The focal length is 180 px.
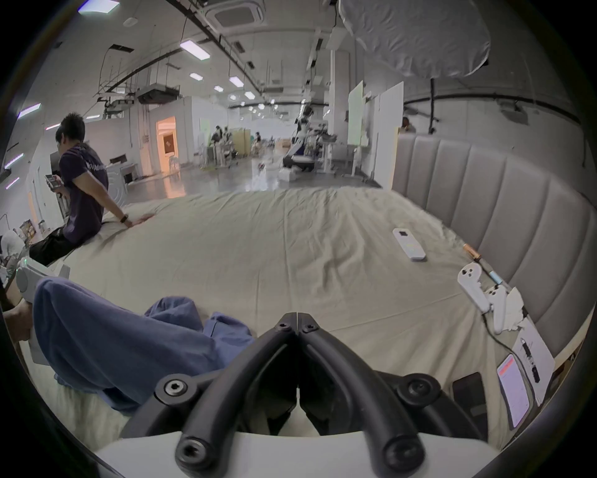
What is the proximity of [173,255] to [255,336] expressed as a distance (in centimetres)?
32.5

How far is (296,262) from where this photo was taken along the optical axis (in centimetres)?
38.3

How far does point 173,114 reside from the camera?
443.9 cm

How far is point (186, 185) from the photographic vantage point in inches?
135.73

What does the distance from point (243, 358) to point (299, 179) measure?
3325 mm

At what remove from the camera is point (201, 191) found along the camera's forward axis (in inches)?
113.39

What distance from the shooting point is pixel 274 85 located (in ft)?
16.681

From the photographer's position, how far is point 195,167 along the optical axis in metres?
5.271

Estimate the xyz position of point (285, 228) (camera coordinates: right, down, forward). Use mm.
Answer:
(-38, -31, 516)

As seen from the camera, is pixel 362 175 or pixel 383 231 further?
pixel 362 175

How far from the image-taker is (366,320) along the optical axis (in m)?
0.255

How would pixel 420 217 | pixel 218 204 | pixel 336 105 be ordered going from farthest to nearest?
pixel 336 105 > pixel 218 204 > pixel 420 217

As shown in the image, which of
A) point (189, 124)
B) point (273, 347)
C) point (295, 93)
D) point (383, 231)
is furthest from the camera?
point (295, 93)

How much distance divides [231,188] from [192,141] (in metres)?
4.431

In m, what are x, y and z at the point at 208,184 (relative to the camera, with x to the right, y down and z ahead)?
(-1.898, -1.158, 3.311)

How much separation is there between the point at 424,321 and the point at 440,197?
0.552m

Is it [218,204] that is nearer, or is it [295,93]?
[218,204]

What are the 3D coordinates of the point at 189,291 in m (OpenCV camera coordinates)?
(-0.215, 0.102, 0.295)

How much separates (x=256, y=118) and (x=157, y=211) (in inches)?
259.86

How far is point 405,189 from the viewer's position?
771 millimetres

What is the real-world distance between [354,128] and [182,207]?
12.837 feet

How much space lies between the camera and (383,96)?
216.0cm
